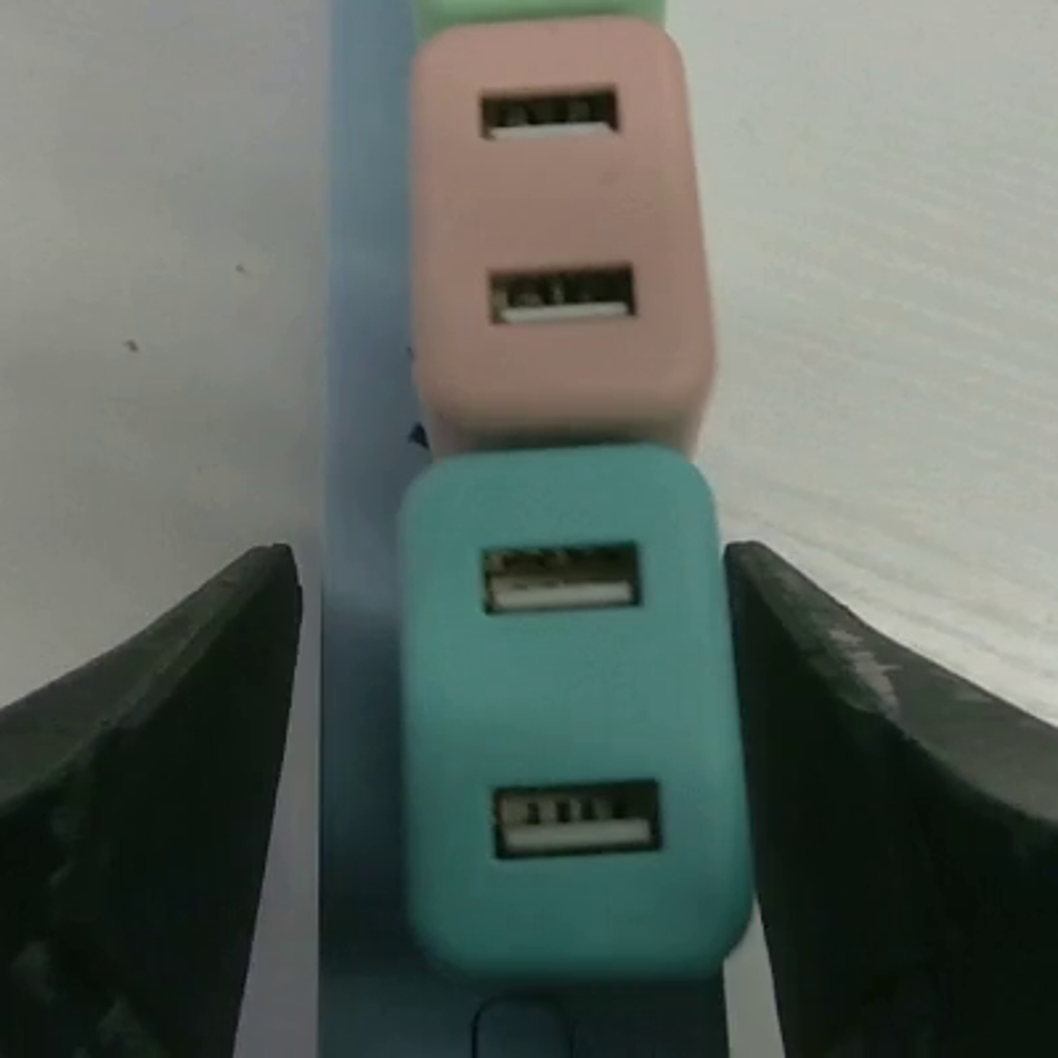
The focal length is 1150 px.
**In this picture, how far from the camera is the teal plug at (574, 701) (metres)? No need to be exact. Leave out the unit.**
0.09

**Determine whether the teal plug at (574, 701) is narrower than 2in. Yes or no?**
yes

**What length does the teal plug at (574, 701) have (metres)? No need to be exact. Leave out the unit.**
0.04

